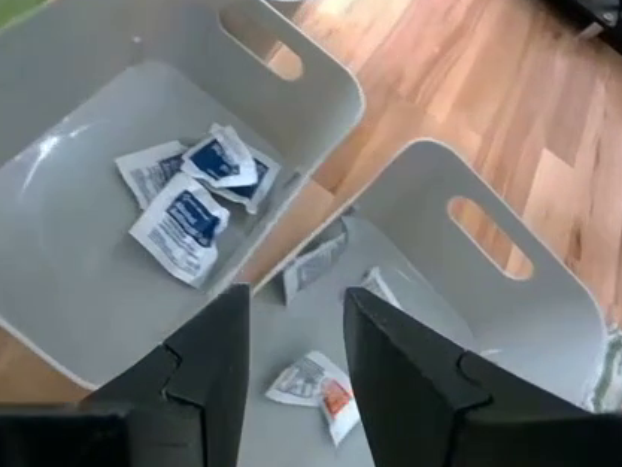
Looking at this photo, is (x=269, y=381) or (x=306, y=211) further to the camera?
(x=306, y=211)

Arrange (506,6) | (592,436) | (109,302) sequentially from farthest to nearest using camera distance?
(506,6) > (109,302) > (592,436)

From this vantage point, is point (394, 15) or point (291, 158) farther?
point (394, 15)

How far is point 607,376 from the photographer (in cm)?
35.3

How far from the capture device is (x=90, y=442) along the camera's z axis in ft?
0.108

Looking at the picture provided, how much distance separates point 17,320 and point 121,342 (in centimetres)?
4.9

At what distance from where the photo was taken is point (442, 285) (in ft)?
1.032

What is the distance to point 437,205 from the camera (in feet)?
0.929

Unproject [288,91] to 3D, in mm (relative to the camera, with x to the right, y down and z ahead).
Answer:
(-13, -80, 273)

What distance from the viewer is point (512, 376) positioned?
2.76 inches

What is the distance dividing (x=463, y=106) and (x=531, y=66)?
0.117 meters

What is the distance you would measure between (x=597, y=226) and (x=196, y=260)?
1.111 feet

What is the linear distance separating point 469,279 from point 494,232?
0.085 meters

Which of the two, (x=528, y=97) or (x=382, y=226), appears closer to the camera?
(x=382, y=226)

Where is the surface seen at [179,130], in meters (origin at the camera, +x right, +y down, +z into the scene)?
(-0.080, -0.063, 0.287)

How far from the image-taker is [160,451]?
0.127 ft

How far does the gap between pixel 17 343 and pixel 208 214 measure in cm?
11.4

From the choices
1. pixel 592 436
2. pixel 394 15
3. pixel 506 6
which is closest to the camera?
pixel 592 436

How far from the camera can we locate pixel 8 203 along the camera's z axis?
0.229 m

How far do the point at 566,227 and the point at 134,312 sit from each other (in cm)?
33.7

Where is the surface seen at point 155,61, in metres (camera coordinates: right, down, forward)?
(-0.098, -0.108, 0.295)

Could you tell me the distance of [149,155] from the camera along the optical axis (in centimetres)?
26.6

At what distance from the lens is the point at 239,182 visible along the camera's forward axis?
269 mm
